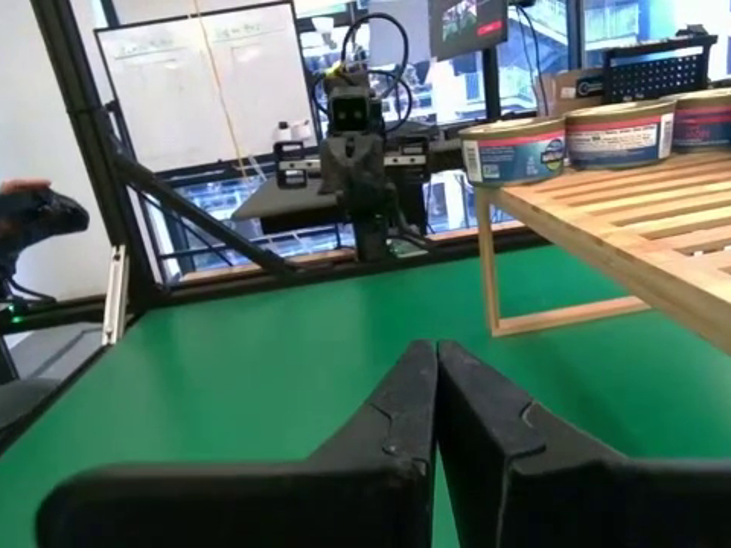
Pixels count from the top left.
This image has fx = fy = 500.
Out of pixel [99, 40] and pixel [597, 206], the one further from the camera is pixel [99, 40].
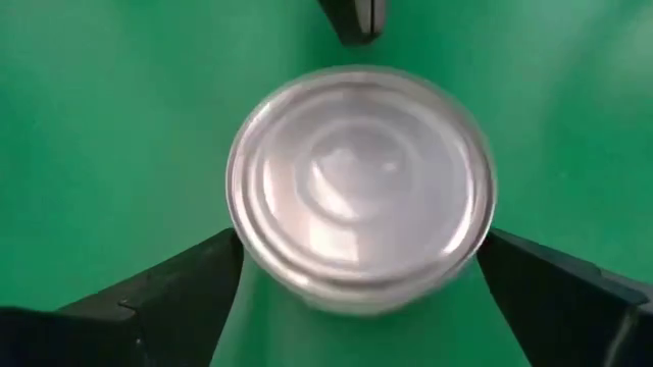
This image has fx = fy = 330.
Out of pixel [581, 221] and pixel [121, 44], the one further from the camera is pixel [121, 44].
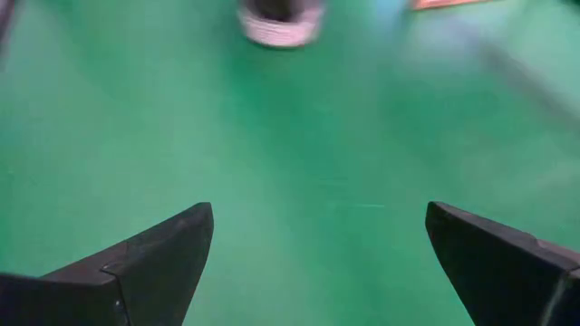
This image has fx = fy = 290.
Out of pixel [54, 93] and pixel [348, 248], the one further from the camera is pixel [54, 93].
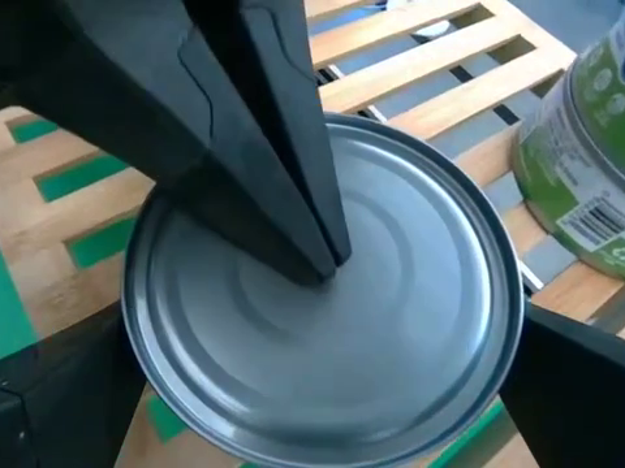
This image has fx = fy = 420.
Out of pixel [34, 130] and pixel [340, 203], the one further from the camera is pixel [34, 130].
